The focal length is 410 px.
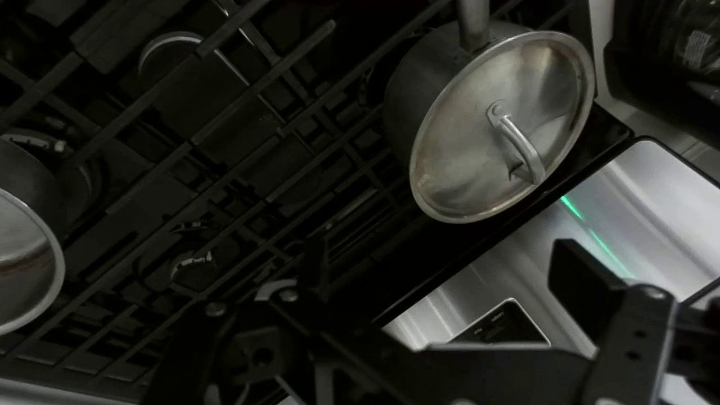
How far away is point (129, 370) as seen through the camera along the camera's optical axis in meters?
0.54

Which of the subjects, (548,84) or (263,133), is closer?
(548,84)

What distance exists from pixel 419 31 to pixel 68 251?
1.305 ft

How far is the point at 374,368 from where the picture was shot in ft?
0.27

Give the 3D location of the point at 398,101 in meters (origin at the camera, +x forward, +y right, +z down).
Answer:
(0.365, 0.032, -0.092)

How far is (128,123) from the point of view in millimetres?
341

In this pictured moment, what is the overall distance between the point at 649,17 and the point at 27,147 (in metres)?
0.62

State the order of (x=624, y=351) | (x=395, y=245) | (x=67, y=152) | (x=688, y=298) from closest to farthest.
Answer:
(x=624, y=351) < (x=67, y=152) < (x=688, y=298) < (x=395, y=245)

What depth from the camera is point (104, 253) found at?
0.42 meters

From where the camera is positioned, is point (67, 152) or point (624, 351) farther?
point (67, 152)

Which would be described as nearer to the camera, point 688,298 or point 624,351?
point 624,351

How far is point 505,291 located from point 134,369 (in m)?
0.48

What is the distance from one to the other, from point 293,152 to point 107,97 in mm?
164

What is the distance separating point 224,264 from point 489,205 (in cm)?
30.4

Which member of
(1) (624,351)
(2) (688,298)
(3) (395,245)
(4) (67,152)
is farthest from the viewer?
(3) (395,245)

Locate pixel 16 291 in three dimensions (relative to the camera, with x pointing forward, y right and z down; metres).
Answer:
(0.321, -0.269, 0.067)

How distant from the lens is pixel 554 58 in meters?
0.33

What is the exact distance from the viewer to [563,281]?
0.15 metres

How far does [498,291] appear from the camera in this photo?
490mm

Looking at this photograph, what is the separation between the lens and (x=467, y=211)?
0.42m

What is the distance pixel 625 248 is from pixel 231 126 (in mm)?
430

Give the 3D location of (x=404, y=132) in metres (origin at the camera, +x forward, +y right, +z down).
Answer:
(0.349, 0.035, -0.062)

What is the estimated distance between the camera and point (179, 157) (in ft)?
1.23
